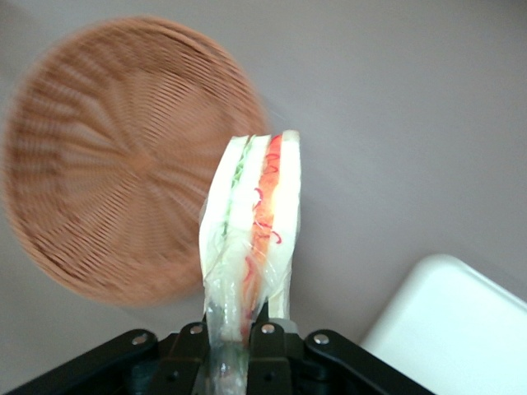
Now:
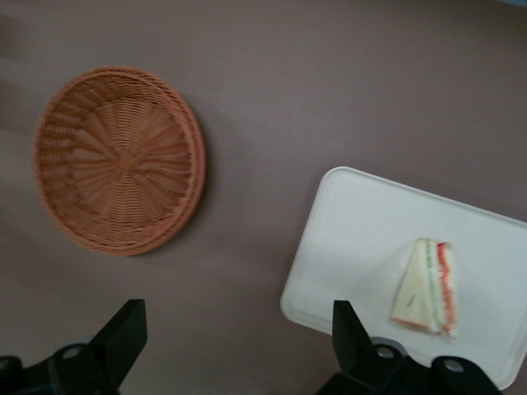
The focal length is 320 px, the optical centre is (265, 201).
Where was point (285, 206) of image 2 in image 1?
[351, 291]
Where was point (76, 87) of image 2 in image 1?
[103, 36]
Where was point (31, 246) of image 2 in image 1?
out of view
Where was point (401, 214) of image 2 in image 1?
[524, 355]
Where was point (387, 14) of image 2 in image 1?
out of view
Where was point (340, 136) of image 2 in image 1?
[460, 214]
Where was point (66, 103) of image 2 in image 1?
[84, 55]
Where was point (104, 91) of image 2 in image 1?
[141, 54]
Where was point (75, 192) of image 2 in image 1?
[56, 181]
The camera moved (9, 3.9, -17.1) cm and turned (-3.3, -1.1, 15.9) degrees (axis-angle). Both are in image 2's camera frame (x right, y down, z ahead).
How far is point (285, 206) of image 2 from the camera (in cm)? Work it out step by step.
In image 1: (351, 291)
Lens distortion: small
Corrected for the turn = (351, 291) rotated by (3.3, 1.1, -15.9) degrees = (375, 245)
Shift in x = 375 − 285 = 90 px
Pixels from centre = 375 − 265 = 110 px
Depth = (focal length × move right − pixels from centre × move ahead) / shift = (320 × 9 − 110 × (-17.1)) / 90 = (2880 − (-1881)) / 90 = 4761 / 90 = 52.9 cm
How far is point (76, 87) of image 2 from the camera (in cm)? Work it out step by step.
In image 1: (103, 36)
Lens distortion: small
Corrected for the turn = (103, 36) rotated by (3.3, 1.1, -15.9) degrees = (64, 66)
Shift in y = 66 − 87 = -21 px
Pixels from centre = 66 − 201 = -135 px
Depth = (focal length × move down − pixels from centre × move ahead) / shift = (320 × 3.9 − (-135) × (-17.1)) / (-21) = (1248 − 2308.5) / (-21) = -1060.5 / (-21) = 50.5 cm
